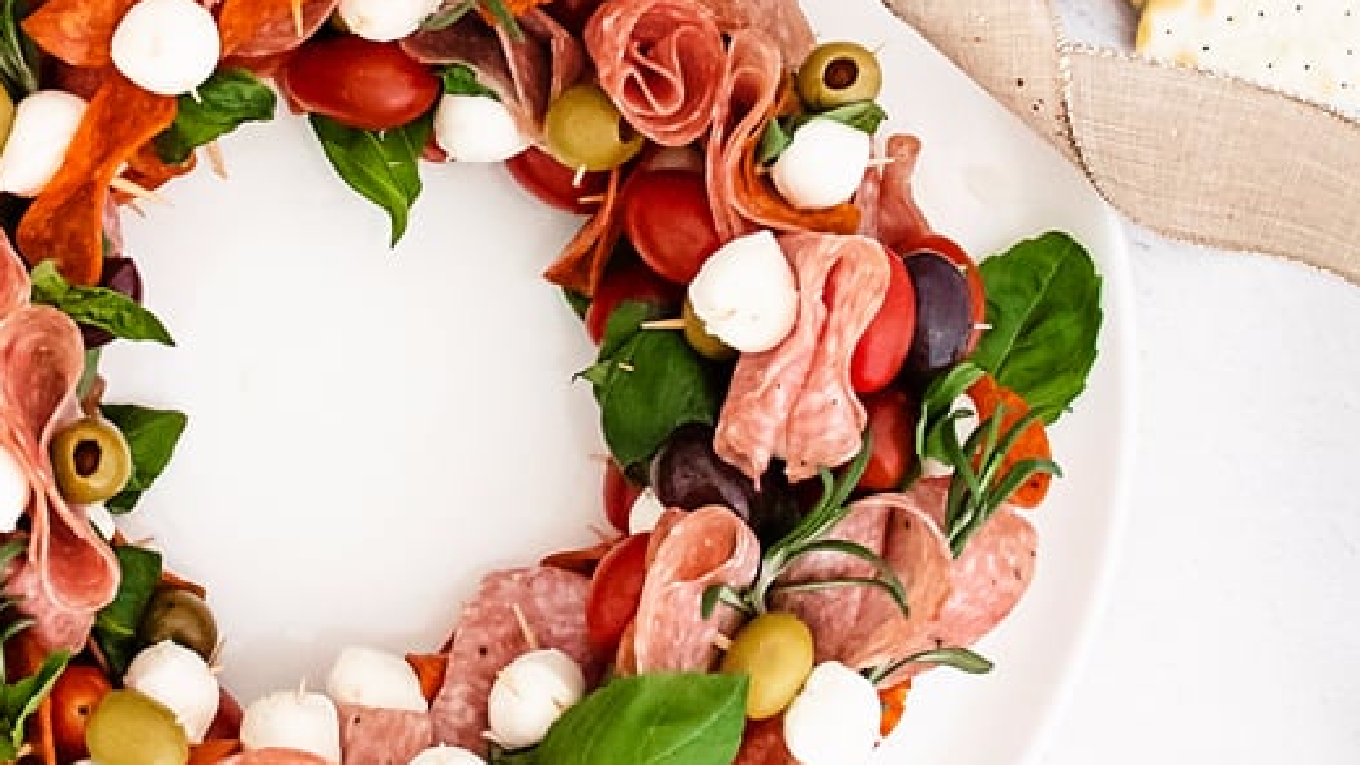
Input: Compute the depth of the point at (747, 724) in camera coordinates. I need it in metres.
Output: 0.778 metres.
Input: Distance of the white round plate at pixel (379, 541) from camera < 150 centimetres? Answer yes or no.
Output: Yes
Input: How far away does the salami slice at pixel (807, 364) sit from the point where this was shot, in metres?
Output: That's 0.754 metres.
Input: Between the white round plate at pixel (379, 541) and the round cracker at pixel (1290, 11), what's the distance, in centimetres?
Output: Looks like 25.4 centimetres.
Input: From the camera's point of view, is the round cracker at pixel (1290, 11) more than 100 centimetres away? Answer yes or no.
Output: No
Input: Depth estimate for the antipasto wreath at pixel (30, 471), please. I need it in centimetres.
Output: That's 74.7 centimetres.
